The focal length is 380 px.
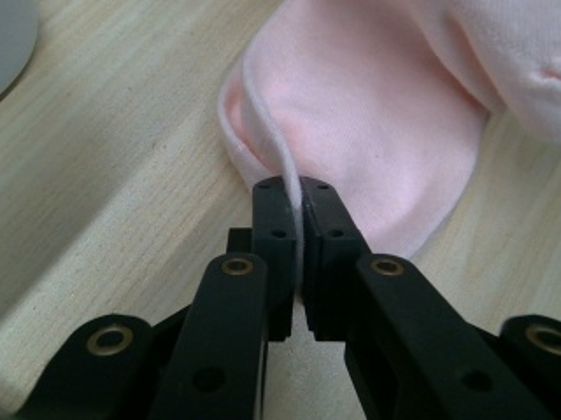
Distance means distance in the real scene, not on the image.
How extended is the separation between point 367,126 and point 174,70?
64mm

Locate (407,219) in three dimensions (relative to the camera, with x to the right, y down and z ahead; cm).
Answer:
(3.6, 0.3, 10.9)

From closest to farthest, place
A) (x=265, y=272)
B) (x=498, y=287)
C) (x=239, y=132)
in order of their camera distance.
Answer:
(x=265, y=272), (x=239, y=132), (x=498, y=287)

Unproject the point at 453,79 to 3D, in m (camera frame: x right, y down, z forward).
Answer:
(0.056, -0.043, 0.126)

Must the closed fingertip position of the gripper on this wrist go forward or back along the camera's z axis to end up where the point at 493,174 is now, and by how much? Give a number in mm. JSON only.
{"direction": "forward", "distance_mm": 27}

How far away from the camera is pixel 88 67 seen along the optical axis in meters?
0.115

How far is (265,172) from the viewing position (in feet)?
0.312

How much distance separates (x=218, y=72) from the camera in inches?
4.93

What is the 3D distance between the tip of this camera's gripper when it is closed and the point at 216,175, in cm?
2.8

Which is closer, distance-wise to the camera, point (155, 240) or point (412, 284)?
point (412, 284)

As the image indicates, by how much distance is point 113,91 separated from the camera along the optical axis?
115 mm

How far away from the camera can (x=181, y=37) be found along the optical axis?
0.126 meters

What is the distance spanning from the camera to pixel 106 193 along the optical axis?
0.107m

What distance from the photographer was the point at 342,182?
0.341 feet

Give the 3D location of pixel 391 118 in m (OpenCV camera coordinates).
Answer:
(0.033, -0.027, 0.114)

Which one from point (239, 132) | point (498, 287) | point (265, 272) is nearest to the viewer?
point (265, 272)

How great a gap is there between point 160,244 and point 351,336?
61mm

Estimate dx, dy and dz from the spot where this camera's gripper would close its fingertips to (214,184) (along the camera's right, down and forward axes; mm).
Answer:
(-25, -10, 3)

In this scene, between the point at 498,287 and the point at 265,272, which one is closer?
the point at 265,272

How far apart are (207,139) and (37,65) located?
5.6 cm

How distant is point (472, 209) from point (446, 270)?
0.025 m

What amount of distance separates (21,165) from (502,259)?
0.499 feet

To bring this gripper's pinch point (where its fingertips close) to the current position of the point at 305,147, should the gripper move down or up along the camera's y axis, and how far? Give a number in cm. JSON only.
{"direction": "up", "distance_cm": 1.9}

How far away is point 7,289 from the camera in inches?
3.72

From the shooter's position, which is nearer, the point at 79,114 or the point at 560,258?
the point at 79,114

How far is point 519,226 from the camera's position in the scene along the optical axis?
13.5 centimetres
